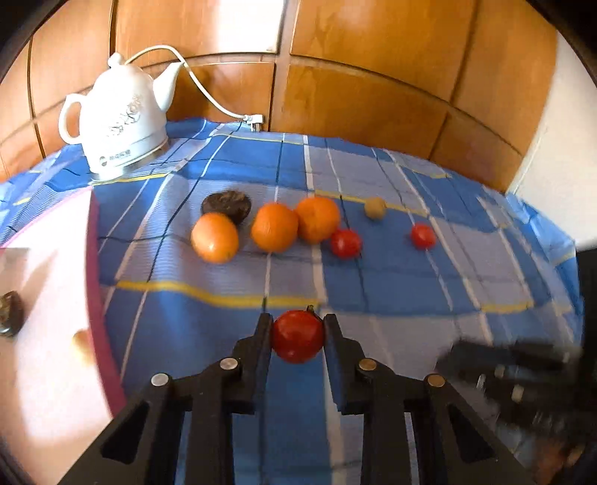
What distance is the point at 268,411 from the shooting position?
10.7 cm

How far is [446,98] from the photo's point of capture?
1.095ft

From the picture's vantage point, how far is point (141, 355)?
0.113m

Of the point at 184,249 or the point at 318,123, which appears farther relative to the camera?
the point at 318,123

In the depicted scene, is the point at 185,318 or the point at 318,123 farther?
the point at 318,123

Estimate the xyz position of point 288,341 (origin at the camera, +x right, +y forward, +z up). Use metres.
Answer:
(-0.004, 0.103, -0.038)

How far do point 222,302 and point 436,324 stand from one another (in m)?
0.174

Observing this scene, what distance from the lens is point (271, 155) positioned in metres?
0.311

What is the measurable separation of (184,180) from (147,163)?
110 mm

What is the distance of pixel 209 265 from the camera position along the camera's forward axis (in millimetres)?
168

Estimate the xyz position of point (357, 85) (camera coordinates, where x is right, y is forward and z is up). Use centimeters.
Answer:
(11.9, 34.3, 34.5)

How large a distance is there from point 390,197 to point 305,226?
0.564 feet

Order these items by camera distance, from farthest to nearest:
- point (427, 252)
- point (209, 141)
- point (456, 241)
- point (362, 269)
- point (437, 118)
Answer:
point (437, 118), point (209, 141), point (456, 241), point (427, 252), point (362, 269)

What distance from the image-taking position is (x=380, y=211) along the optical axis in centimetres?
23.6

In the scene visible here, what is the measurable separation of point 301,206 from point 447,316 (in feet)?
0.549

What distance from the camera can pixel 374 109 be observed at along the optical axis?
0.380 m

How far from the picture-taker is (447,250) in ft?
0.785
